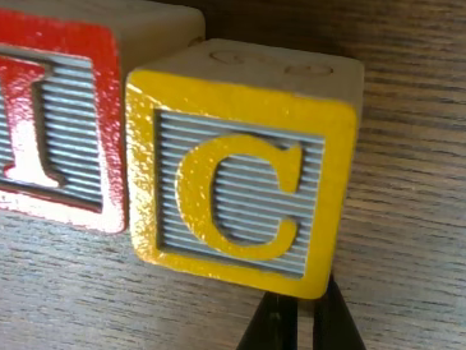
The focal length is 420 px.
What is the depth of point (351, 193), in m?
0.086
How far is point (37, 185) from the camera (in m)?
0.062
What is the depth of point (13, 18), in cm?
5.1
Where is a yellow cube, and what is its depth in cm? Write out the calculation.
Location: (243, 110)
Edges: (127, 148), (347, 181)
Size in pixels = sqrt((347 - 127)**2 + (181 - 148)**2) = 222 px
Physical size ~ 2.9 cm
Distance from the camera = focal length * physical size / size in pixels = 420 * 2.9 / 222 = 5.5 cm
